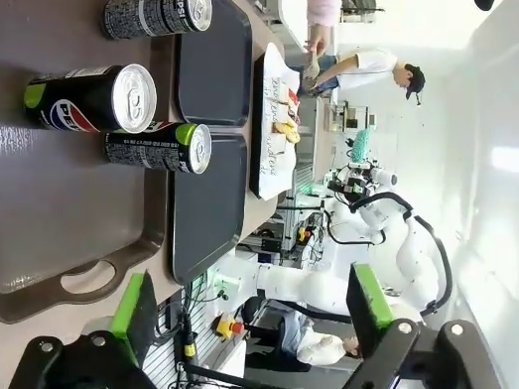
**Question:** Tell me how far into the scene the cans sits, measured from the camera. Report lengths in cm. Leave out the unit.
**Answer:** 26.9

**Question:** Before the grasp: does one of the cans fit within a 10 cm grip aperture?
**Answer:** yes

